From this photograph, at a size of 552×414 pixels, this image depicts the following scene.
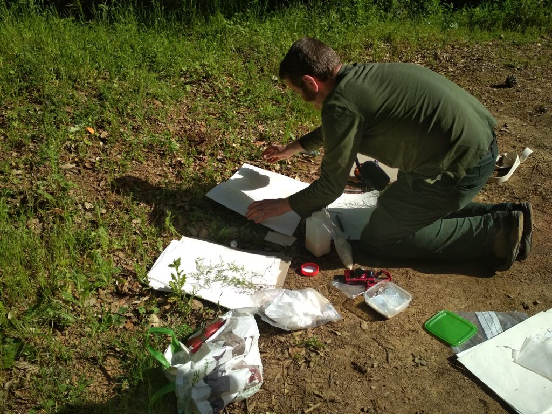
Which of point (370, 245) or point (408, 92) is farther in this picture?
point (370, 245)

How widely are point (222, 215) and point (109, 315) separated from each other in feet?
3.63

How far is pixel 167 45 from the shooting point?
4.91 m

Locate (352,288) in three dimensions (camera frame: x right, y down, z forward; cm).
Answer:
(47, 51, 282)

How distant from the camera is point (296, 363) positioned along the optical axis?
2408 millimetres

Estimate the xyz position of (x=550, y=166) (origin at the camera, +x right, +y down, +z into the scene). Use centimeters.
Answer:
(244, -36, 404)

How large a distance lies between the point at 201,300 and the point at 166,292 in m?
0.23

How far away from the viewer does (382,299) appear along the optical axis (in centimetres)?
274

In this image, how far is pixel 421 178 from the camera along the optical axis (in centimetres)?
265

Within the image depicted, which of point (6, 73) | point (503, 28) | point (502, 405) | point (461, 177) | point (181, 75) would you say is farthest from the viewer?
point (503, 28)

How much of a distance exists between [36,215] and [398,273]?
2.42 metres

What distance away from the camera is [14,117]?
11.6ft

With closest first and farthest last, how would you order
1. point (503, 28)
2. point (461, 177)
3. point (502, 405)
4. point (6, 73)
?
point (502, 405) → point (461, 177) → point (6, 73) → point (503, 28)

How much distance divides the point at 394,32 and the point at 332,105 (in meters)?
4.56

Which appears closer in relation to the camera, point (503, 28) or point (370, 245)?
point (370, 245)

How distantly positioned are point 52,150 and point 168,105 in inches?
46.6

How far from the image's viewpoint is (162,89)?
4242 mm

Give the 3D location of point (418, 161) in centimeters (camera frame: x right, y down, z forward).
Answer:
(82, -26, 260)

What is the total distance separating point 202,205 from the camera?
3.42 m

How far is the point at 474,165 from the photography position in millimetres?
2561

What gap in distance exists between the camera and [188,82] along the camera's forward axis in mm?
4598

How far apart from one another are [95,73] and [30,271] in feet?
7.22

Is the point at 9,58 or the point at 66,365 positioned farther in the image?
the point at 9,58
